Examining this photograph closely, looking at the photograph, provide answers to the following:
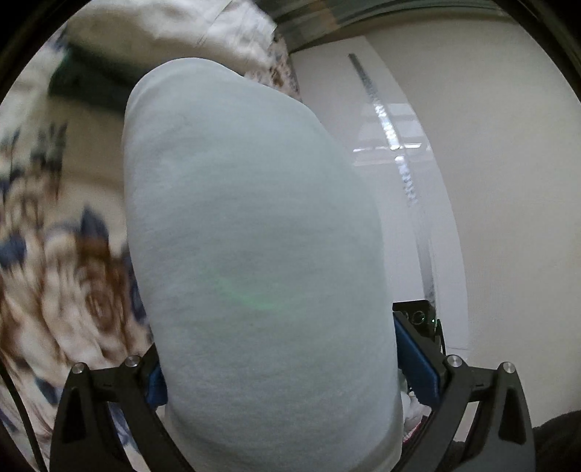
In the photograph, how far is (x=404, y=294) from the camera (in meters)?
0.65

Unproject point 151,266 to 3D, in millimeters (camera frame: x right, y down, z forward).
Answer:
(-46, 10, 63)

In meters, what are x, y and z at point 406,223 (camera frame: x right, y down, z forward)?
(0.390, -0.046, 0.681)

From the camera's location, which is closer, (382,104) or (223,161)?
(223,161)

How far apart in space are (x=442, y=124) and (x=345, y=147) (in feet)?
1.44

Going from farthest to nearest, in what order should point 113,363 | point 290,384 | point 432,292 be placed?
point 432,292 → point 113,363 → point 290,384

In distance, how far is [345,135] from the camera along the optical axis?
2.690 ft

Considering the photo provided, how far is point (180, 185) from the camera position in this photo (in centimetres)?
6.5

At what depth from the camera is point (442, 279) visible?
60.9 centimetres

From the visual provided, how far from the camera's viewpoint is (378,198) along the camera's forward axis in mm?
735

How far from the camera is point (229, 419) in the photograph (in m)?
0.05

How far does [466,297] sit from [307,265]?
792 millimetres

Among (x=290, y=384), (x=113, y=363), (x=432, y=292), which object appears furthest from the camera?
(x=432, y=292)

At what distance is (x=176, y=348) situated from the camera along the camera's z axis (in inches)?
2.29

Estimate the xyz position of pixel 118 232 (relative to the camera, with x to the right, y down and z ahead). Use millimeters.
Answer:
(-220, -7, 223)

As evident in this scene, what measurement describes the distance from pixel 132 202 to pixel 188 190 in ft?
0.09

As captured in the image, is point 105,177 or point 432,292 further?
point 432,292

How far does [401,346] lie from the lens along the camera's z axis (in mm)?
85

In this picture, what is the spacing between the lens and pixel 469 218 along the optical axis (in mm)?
593

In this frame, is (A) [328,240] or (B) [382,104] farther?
(B) [382,104]

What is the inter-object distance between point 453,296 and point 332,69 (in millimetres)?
1155

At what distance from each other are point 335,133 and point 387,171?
27.7 cm
